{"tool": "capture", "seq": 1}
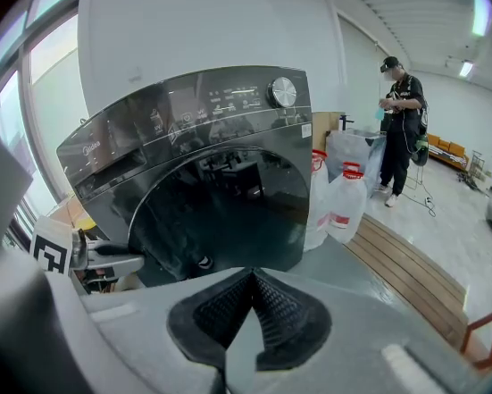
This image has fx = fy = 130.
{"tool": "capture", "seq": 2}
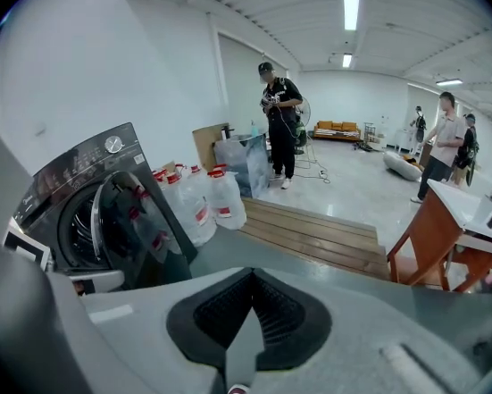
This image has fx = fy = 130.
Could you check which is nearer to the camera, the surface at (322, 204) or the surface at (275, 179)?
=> surface at (322, 204)
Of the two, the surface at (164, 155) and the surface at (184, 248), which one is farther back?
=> surface at (164, 155)
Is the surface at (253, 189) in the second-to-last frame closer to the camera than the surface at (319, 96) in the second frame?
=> yep
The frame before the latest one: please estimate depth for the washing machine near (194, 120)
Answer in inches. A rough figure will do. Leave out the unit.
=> 8
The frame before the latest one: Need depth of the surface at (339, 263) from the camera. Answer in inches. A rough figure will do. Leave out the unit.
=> 24
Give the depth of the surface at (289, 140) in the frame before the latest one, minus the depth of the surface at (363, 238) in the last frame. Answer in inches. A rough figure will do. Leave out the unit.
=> -21
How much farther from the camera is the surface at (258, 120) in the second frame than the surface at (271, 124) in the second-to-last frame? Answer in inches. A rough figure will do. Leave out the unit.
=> 94
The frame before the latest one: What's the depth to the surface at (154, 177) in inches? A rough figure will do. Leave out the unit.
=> 9
